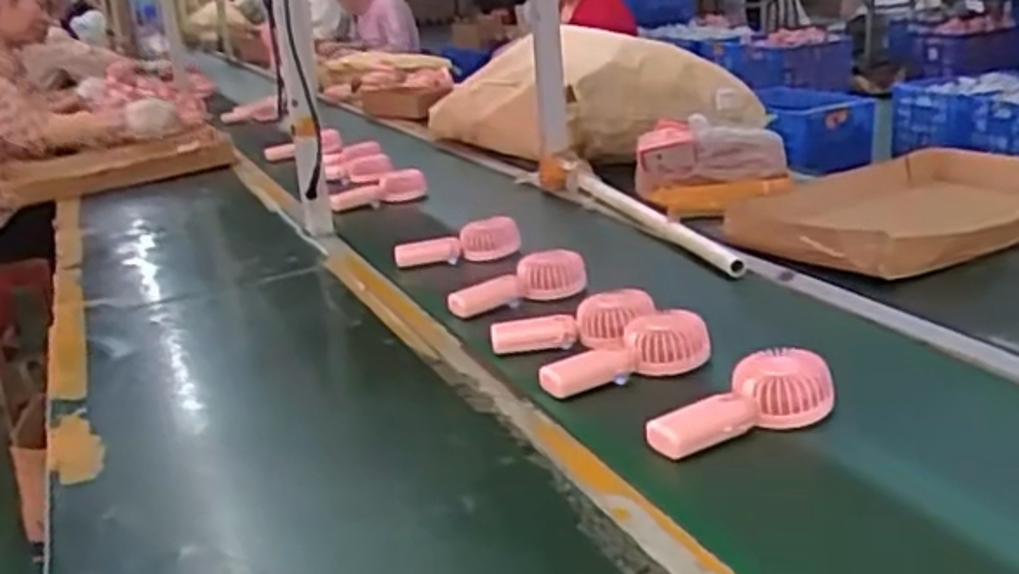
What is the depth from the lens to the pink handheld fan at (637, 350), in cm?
103.1
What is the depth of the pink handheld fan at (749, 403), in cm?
91.1
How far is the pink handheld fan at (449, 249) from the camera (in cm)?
145.5
